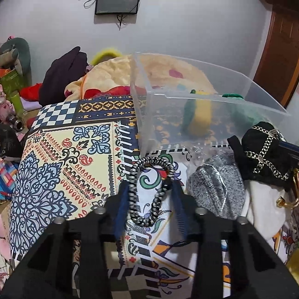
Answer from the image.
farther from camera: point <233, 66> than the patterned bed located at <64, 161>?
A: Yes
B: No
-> A
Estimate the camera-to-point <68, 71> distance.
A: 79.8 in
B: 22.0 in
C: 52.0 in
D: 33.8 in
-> B
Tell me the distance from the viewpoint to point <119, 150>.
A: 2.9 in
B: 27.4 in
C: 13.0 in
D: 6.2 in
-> D
